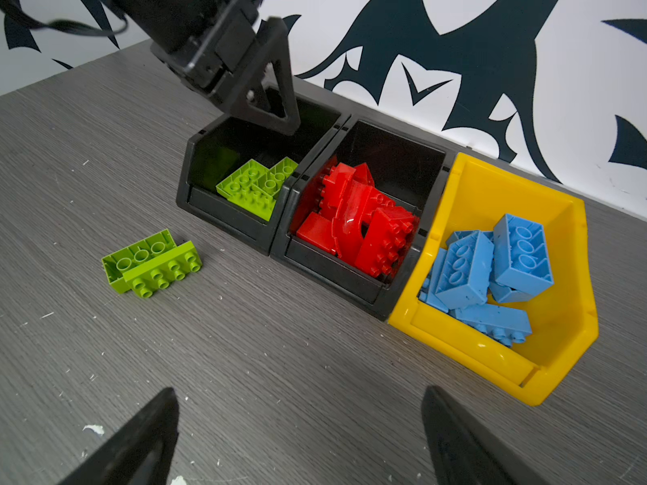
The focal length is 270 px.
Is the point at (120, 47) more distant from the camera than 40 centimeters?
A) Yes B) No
A
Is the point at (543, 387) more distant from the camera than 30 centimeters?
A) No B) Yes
A
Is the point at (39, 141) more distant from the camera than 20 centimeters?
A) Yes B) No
A
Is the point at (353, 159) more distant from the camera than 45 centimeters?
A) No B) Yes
A
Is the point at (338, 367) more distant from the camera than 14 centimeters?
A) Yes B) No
A
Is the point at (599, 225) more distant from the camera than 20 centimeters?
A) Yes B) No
A
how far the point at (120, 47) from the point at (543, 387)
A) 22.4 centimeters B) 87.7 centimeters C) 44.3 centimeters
B
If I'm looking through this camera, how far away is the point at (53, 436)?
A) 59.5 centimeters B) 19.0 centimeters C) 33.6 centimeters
B
